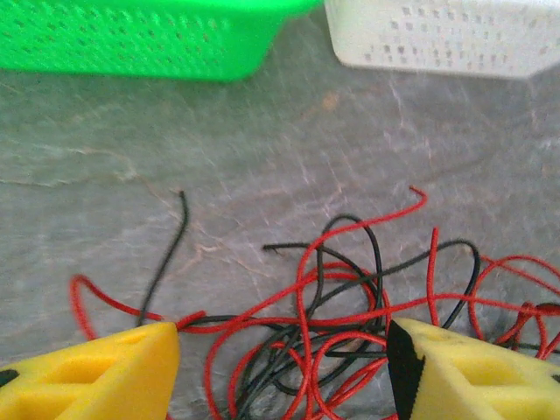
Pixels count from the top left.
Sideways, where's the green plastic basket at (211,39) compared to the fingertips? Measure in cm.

4.1 left

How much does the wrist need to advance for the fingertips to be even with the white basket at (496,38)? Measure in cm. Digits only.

20.4

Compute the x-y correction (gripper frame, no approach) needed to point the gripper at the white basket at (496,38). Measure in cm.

15.2 right, 7.6 up

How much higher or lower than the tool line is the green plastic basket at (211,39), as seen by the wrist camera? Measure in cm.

7.5 up

